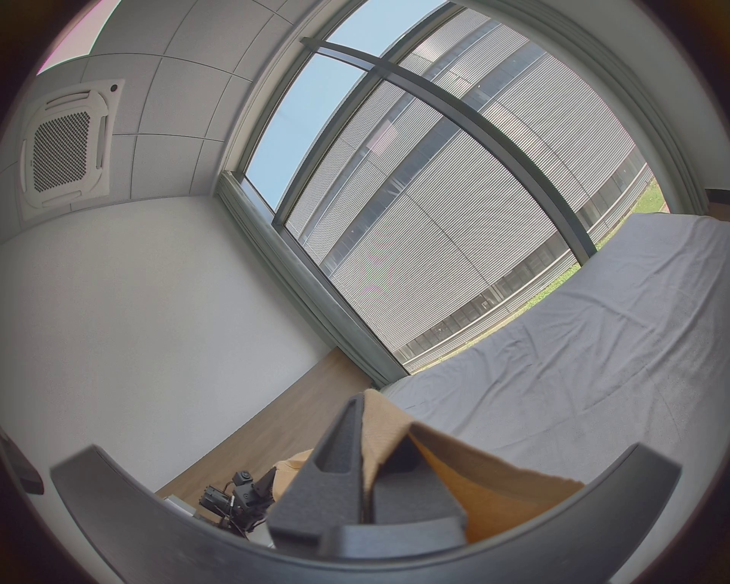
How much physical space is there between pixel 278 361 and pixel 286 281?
627 millimetres

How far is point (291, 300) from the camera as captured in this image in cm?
157.6

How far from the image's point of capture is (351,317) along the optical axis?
1.387 meters

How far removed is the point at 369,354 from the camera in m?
1.363

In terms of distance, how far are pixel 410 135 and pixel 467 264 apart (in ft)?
2.807

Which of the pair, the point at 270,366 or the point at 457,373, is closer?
the point at 457,373

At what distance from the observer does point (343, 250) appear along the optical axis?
1446 millimetres

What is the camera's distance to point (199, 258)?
1247 mm

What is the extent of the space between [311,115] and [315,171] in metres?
0.529

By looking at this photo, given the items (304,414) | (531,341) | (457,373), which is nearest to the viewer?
(531,341)

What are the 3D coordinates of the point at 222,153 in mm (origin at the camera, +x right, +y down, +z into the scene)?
(-1390, -1350, 1425)

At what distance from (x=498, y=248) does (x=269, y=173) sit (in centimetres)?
200.8

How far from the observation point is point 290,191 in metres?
1.463

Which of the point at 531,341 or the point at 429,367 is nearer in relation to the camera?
the point at 531,341

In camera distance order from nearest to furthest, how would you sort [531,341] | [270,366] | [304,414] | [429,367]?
1. [531,341]
2. [304,414]
3. [270,366]
4. [429,367]

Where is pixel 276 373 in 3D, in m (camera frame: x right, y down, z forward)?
(-0.563, 0.520, 1.139)

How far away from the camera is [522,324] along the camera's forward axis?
77.9 cm

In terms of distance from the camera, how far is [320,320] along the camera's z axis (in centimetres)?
145.8

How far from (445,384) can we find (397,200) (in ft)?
3.562

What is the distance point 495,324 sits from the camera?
1.050 m

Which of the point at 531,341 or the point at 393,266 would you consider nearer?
the point at 531,341

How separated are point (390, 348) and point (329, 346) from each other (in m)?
0.487

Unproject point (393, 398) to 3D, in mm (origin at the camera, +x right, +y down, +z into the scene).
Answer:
(187, 681, 1160)
